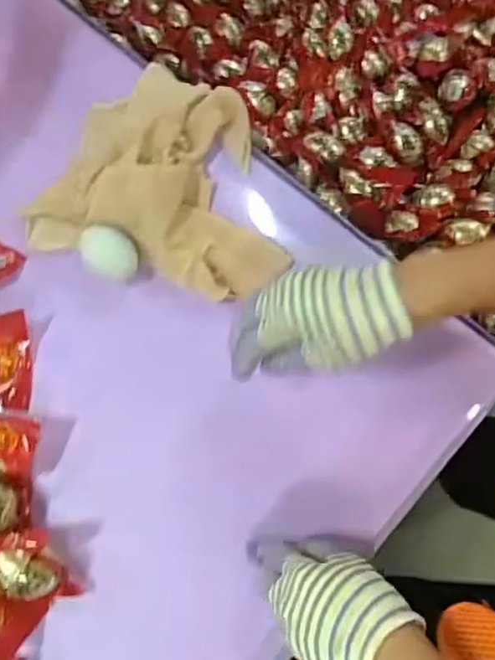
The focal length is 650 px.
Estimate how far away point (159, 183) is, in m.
0.578
